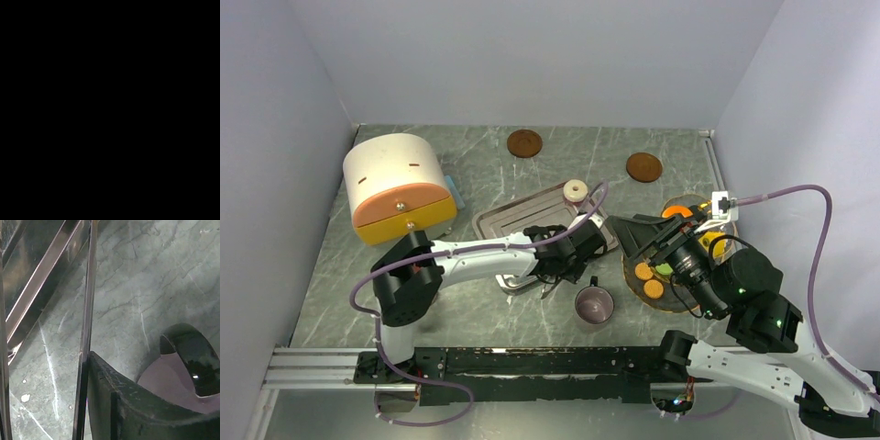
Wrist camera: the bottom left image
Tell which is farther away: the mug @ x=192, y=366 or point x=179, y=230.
I'd go with point x=179, y=230.
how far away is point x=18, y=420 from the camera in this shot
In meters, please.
0.223 meters from the camera.
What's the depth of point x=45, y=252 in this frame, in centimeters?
It's 18.6 centimeters away.
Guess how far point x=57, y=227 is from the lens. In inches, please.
Estimated at 7.2 inches.
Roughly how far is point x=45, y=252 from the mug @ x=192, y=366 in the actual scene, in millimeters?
About 119 millimeters apart.
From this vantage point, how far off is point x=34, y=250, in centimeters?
Close to 18.5 centimeters.
